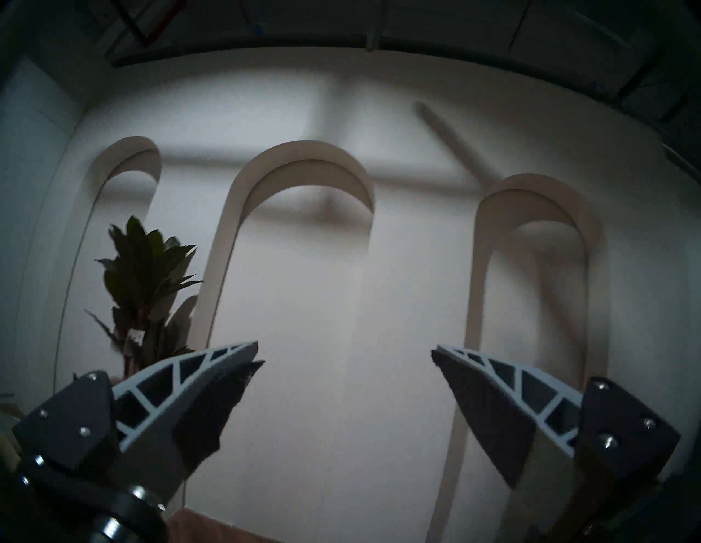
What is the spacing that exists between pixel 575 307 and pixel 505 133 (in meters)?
1.084

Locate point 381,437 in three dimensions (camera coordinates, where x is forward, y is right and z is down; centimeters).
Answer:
(111.0, 15.1, 73.9)

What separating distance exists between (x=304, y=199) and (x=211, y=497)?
1789 mm

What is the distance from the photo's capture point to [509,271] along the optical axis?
1.433 m

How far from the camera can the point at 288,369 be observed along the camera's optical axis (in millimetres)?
1369

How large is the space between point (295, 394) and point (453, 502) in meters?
1.004

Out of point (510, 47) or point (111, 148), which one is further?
point (510, 47)

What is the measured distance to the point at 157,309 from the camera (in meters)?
1.248

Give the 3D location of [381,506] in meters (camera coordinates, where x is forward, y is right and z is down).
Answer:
(1.039, 0.153, 1.057)

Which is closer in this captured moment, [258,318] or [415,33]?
[258,318]

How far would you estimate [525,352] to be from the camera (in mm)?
1324

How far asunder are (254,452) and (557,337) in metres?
1.750

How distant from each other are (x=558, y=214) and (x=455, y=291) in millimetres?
941

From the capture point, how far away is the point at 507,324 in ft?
4.487

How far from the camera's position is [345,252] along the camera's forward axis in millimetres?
1492

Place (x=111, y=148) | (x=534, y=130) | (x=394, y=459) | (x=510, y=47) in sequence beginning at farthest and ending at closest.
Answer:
(x=510, y=47) > (x=111, y=148) > (x=534, y=130) > (x=394, y=459)

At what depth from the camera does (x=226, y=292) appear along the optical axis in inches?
58.59

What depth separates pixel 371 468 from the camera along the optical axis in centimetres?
108.3

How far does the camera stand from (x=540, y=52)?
272.0 centimetres

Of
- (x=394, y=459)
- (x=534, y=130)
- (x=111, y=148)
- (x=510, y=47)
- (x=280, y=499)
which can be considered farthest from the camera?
(x=510, y=47)

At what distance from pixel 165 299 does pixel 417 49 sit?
218.8 cm

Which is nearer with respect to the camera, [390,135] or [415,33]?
[390,135]

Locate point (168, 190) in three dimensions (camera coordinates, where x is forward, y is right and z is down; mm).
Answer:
(1440, -1039, -463)
